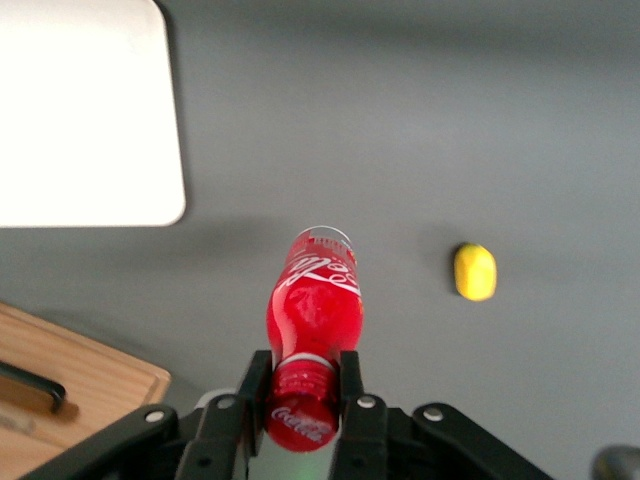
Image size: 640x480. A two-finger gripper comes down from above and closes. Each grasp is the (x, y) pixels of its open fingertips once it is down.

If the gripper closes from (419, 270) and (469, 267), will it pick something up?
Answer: No

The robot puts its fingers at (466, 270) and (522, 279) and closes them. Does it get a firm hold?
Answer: No

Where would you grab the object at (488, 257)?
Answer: [[444, 271], [498, 264]]

